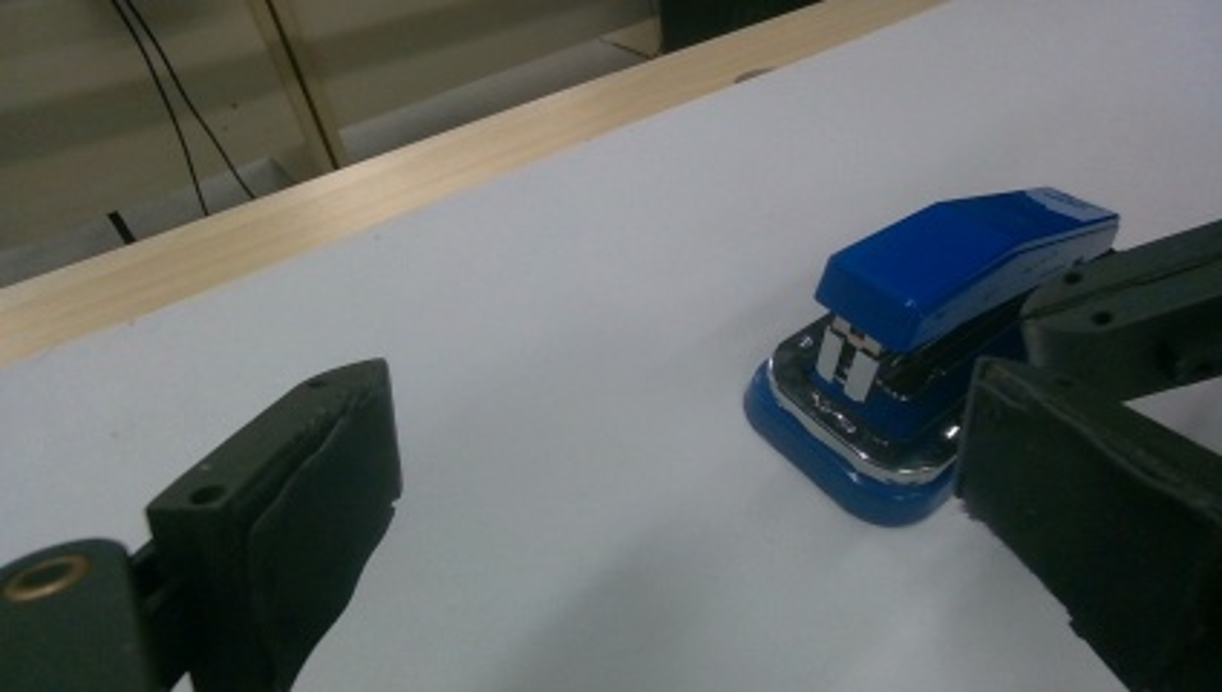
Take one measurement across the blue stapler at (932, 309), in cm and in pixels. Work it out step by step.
True span ≈ 9.2 cm
Edge pixels: (819, 484), (1007, 194)
Span in pixels = √((1007 - 819)² + (484 - 194)²) = 346 px
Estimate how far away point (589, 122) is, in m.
0.364
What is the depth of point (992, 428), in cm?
7.7
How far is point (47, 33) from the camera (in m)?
0.920
